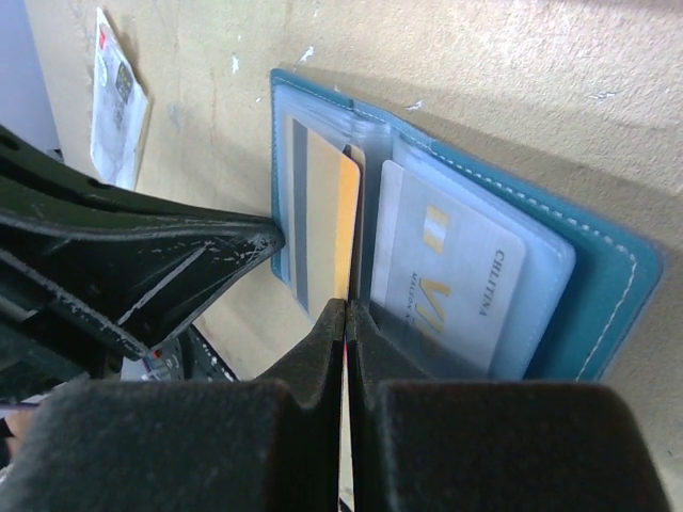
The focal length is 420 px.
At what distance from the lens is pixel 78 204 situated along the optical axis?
0.544 feet

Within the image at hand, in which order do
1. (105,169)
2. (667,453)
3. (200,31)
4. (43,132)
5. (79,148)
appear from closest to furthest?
1. (667,453)
2. (200,31)
3. (105,169)
4. (79,148)
5. (43,132)

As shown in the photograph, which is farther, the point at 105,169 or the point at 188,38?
the point at 105,169

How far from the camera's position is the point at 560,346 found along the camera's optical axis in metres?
0.10

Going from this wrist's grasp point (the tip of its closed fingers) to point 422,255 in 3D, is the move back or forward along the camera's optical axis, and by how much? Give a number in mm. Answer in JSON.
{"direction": "back", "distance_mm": 34}

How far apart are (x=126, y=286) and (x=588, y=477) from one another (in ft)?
0.61

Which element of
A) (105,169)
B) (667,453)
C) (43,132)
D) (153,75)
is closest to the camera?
(667,453)

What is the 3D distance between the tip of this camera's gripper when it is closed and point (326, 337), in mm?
47

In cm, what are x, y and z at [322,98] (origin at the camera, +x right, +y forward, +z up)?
(-0.9, 15.2, 5.9)

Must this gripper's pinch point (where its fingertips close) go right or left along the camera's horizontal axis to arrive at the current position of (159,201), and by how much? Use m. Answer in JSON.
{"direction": "left", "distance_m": 0.083}

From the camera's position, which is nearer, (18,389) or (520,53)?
(520,53)

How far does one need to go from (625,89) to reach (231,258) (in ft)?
0.52

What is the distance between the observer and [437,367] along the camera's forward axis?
12.4 cm

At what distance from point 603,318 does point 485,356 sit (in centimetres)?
2.9

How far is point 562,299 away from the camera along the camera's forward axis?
0.10m

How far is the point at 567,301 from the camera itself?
9.7 cm

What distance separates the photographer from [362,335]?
105mm

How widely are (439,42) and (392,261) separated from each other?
66 mm

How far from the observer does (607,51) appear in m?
0.09

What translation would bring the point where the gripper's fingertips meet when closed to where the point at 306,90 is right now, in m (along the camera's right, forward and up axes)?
(-0.015, 0.011, 0.082)

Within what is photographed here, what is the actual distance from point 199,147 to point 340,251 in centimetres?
15.4

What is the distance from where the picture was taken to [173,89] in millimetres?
251

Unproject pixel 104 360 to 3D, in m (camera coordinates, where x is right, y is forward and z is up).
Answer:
(-0.103, 0.175, -0.041)

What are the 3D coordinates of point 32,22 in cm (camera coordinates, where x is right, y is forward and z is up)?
(-33.1, 43.5, 25.0)

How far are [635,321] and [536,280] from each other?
0.04 metres

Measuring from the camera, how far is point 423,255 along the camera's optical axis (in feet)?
0.38

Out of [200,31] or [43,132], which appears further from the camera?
[43,132]
